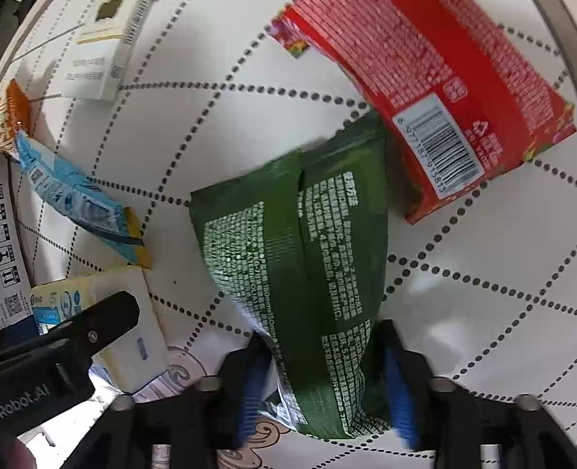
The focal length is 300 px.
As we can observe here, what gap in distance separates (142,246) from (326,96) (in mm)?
112

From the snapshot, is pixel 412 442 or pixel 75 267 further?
pixel 75 267

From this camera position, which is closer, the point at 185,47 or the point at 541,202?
the point at 541,202

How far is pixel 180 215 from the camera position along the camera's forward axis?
0.432 ft

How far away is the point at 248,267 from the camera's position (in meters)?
0.085

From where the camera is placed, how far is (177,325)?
14.7 cm

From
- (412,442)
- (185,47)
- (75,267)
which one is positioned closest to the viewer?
(412,442)

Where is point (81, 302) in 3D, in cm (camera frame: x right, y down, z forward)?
(-10.3, 3.1, 11.8)

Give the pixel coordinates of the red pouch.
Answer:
(429, 66)

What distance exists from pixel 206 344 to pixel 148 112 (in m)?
0.119

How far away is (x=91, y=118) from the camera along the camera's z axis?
14.0cm

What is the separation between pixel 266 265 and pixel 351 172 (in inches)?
1.34

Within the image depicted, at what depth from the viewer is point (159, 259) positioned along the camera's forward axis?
0.142m

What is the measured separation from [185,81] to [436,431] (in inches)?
6.24

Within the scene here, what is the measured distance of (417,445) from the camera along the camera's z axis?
5.5 centimetres

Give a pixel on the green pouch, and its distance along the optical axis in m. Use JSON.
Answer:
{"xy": [297, 261], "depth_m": 0.080}

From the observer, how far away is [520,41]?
73mm

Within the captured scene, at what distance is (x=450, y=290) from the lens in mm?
100

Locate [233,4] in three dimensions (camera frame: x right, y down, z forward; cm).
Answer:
(-2.9, -10.5, 10.6)
